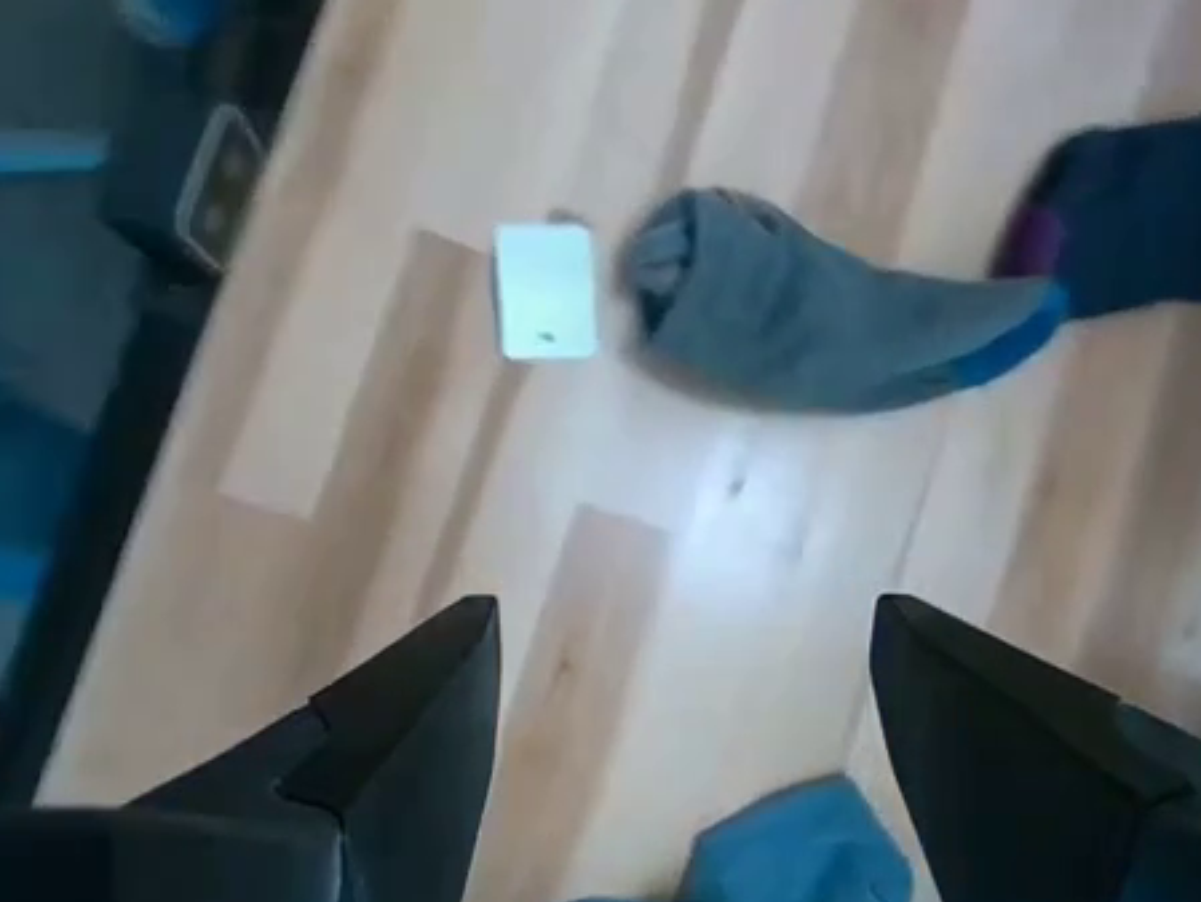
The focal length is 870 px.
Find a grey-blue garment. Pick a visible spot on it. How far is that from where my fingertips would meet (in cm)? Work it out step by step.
Where the fingertips would meet: at (684, 634), depth ≈ 10.9 cm
Grey-blue garment: at (817, 333), depth ≈ 31.6 cm
Ahead = object depth − fingertip depth = 31.6 − 10.9 = 20.7 cm
Right of the fingertips ≈ 6.9 cm
Down from the fingertips ≈ -7.4 cm
Total distance = √(ahead² + right² + down²) = √(20.7² + 6.9² + (-7.4)²) = 23.0 cm
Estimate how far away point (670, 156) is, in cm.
32.8
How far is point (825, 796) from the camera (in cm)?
33.3
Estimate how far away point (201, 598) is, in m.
0.295
